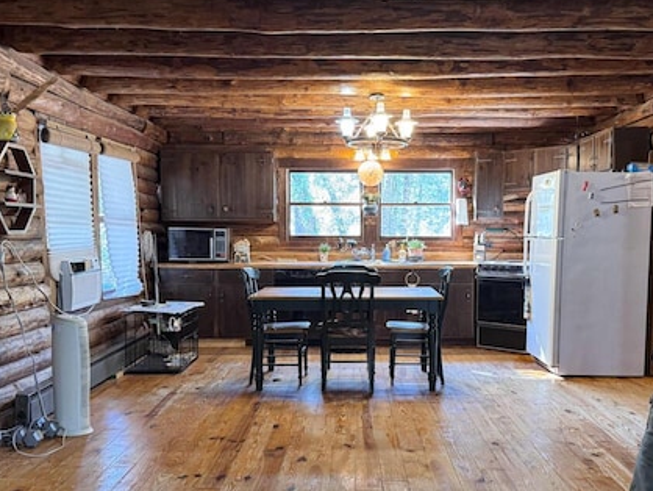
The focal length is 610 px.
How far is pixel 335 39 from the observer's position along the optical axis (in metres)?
4.16

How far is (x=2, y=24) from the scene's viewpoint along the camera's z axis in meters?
3.63

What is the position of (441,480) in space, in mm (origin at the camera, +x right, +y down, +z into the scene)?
(582, 1191, 2989)

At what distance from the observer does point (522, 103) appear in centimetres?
573

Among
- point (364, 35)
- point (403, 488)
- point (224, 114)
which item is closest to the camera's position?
point (403, 488)

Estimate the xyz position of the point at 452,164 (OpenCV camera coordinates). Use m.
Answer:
(1.52, -0.96, 7.29)

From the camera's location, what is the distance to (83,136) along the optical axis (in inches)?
207

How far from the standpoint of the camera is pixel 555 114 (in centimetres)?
618

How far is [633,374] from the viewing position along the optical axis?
203 inches

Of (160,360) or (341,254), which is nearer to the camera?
(160,360)

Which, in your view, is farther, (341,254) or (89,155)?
(341,254)

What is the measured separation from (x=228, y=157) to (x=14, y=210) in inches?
129

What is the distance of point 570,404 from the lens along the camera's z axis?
435 centimetres

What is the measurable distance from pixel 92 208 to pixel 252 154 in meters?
2.22

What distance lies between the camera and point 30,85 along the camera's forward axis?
14.5ft

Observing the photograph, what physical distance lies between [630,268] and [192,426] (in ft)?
12.6

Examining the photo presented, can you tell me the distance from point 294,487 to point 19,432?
69.0 inches

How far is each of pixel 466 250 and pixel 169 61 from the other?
4133mm

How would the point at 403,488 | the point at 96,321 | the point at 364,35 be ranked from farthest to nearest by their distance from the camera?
the point at 96,321
the point at 364,35
the point at 403,488

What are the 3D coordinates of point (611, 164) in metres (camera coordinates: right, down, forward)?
(2.62, -0.74, 5.47)

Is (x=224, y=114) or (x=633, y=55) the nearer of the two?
(x=633, y=55)

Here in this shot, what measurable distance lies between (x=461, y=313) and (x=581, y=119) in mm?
2519

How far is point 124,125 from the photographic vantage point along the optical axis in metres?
6.13
